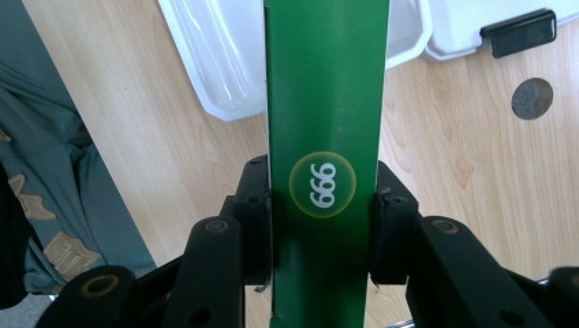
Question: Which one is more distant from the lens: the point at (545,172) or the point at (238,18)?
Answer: Farther: the point at (545,172)

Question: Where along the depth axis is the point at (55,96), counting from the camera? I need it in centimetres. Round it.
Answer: About 45 cm.

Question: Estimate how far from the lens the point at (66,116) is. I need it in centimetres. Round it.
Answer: Looks like 46 cm.

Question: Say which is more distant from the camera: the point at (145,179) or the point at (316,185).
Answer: The point at (145,179) sits farther back.

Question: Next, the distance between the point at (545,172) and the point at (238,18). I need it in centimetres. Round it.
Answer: It comes to 42 cm.

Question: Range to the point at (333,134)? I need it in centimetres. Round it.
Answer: That's 8 cm.

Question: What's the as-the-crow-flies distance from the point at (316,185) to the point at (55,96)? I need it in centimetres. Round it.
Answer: They're about 53 cm apart.

